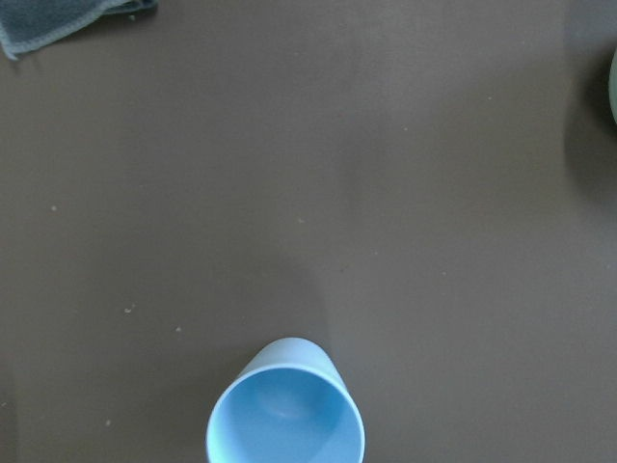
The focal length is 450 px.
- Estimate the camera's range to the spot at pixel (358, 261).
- ~11.7 in.
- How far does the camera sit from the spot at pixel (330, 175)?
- ~11.6 in.
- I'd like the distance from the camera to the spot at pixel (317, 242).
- ~11.7 in.
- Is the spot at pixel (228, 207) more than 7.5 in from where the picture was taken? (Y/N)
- Y.
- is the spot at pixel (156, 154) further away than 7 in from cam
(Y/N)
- Y.
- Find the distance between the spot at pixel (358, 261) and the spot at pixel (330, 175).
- ~2.4 in.
